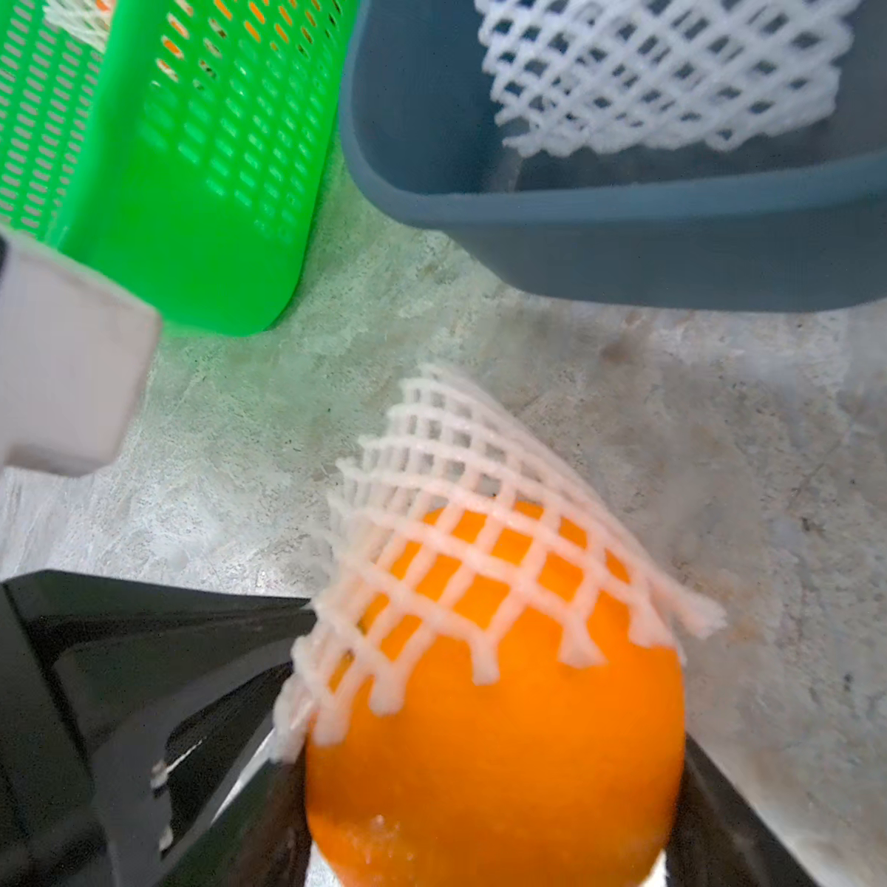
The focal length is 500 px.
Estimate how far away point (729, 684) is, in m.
0.126
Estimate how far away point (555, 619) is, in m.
0.077
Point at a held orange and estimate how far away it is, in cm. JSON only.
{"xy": [497, 752], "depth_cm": 7.0}
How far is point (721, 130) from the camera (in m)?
0.135
